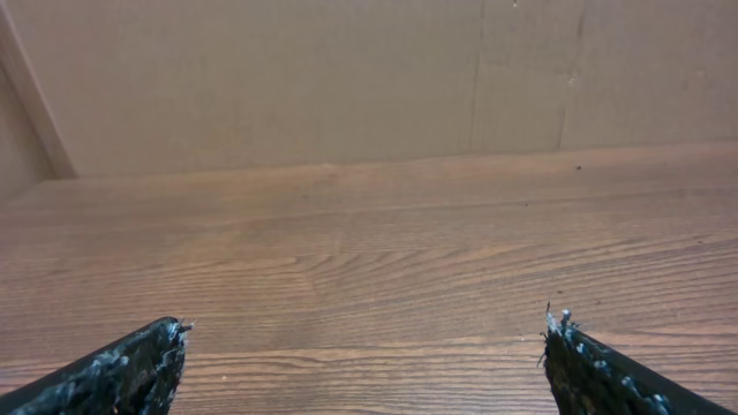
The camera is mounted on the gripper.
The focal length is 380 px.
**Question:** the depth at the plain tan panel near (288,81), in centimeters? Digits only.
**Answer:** 56.4

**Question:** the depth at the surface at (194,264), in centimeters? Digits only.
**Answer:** 40.6

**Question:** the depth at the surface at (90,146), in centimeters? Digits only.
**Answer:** 61.0

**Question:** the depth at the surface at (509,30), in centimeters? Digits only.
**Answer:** 53.4

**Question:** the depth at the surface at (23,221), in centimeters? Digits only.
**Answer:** 51.4

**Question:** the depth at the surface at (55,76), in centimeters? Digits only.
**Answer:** 55.6

